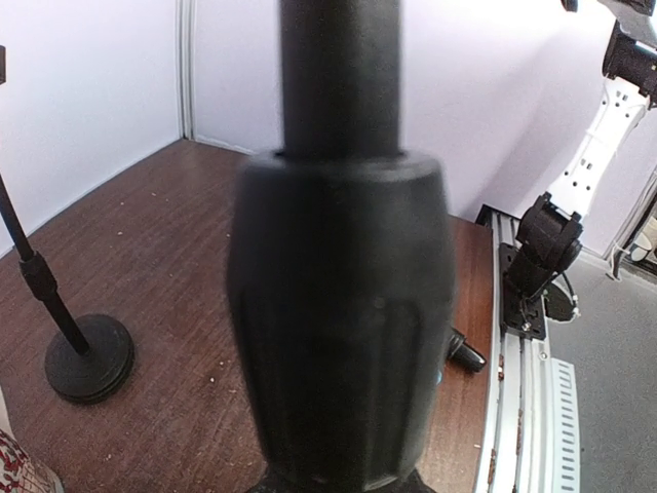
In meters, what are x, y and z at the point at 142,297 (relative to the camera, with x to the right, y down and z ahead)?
(-0.237, 0.049, 0.373)

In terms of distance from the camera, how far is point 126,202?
0.513 m

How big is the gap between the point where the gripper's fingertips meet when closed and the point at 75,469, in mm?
299

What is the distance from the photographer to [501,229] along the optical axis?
59.5cm

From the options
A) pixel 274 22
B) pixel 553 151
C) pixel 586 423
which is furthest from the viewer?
pixel 274 22

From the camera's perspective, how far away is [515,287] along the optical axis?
17.90 inches

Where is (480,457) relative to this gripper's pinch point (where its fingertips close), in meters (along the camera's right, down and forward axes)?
(0.140, 0.144, 0.187)

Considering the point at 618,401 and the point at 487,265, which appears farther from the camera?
the point at 487,265

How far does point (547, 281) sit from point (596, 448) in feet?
0.767

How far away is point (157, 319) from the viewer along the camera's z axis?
0.354 meters

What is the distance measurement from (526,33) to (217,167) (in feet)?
2.012

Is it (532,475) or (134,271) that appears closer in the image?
(532,475)

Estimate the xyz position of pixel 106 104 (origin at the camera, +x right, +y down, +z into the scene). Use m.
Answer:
(-0.441, -0.291, 0.515)

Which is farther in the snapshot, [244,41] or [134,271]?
[244,41]

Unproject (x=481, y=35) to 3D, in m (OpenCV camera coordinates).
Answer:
(0.241, -0.368, 0.461)

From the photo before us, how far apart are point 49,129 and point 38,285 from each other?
1.316 feet

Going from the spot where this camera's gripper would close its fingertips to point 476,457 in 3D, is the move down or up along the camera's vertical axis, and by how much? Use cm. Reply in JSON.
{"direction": "down", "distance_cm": 14.3}

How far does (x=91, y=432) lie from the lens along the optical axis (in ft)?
0.787

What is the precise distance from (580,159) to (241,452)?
491 millimetres

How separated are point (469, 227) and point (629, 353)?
35.8cm

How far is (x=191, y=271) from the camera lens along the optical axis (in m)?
0.419

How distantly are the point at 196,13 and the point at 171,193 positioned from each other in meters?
0.435

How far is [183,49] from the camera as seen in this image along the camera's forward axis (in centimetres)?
63.4

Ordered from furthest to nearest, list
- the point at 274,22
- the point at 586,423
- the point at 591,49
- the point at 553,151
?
the point at 274,22 > the point at 553,151 > the point at 591,49 > the point at 586,423

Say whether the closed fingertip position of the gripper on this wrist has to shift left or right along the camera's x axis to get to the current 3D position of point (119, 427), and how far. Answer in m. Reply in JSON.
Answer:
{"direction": "left", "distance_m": 0.204}

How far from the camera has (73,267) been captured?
386mm

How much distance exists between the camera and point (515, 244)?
56.5cm
